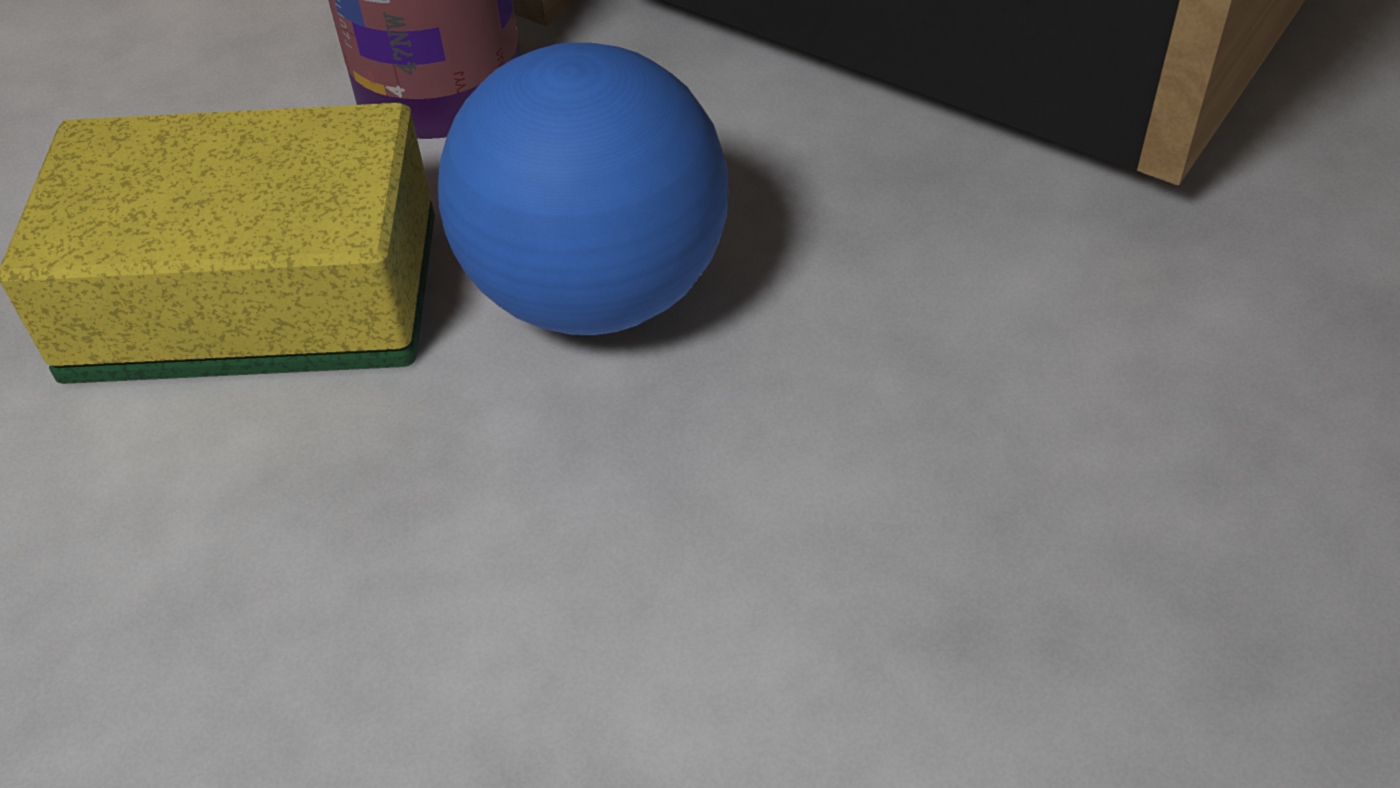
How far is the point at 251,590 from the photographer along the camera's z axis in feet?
1.074

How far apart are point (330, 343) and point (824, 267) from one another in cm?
13.3

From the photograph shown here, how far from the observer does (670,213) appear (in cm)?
33.2

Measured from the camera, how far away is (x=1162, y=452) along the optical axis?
34.4cm

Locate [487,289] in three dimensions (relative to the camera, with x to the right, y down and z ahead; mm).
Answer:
(-52, -25, 348)

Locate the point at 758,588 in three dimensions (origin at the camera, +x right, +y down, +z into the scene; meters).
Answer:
(0.013, 0.044, 0.323)

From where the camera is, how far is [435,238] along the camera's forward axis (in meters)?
0.404

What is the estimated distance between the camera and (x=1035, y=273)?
0.386m

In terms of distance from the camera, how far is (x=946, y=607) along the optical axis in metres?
0.318

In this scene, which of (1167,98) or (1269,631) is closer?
(1269,631)

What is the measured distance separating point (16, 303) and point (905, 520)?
22.1 cm

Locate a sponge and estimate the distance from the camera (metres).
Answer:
(225, 244), 0.345 metres

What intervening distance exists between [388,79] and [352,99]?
0.034m

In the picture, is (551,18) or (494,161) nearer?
(494,161)

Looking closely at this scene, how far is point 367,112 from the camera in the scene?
0.377m

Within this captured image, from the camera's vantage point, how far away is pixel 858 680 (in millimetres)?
307

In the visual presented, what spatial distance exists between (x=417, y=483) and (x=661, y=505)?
0.197 ft

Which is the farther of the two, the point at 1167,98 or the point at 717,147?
the point at 1167,98
